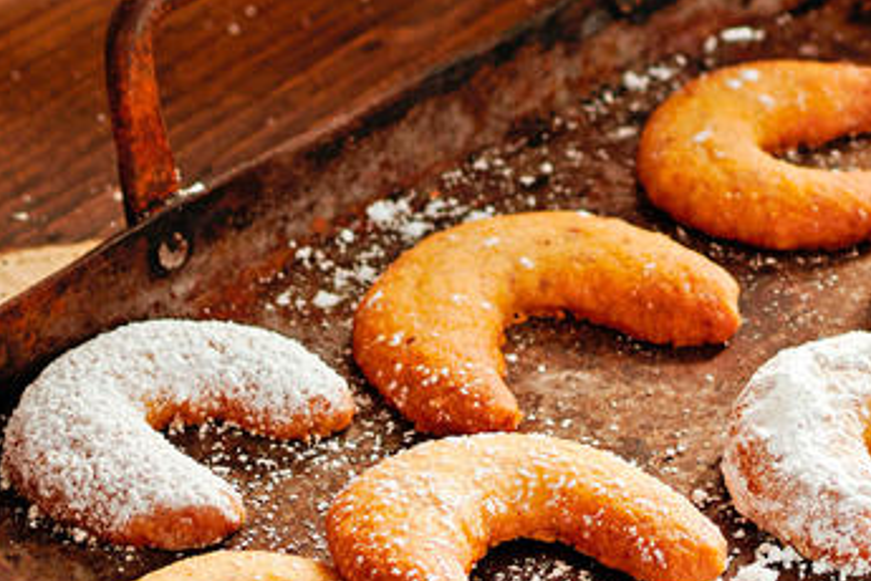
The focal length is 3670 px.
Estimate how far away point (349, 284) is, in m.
0.617
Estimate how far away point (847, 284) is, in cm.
62.8
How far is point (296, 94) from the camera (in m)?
0.702
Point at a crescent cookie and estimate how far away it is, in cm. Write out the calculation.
Location: (493, 506)
Edge pixels: (331, 531), (705, 516)
Apparent size = sqrt((705 - 331)^2 + (531 - 516)^2) = 374 px
Real size ≈ 5.7 cm
Depth = focal length * real size / apparent size = 3670 * 5.7 / 374 = 55.9 cm
